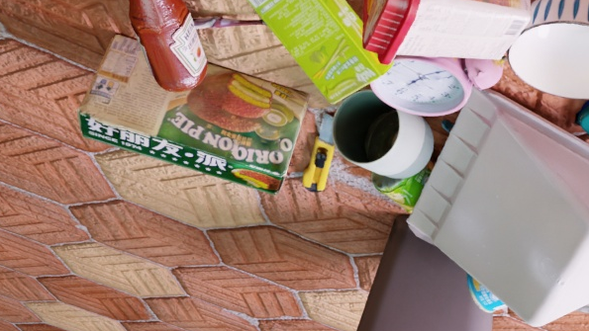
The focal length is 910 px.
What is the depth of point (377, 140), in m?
0.97
